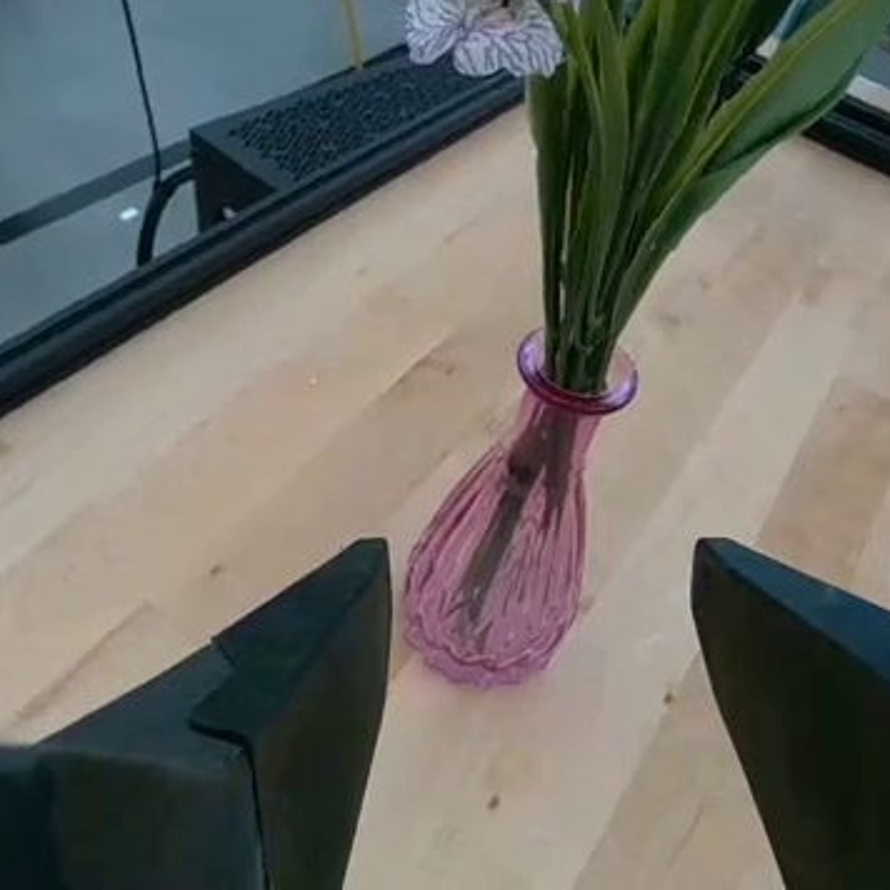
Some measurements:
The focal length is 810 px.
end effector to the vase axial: 0.153 meters
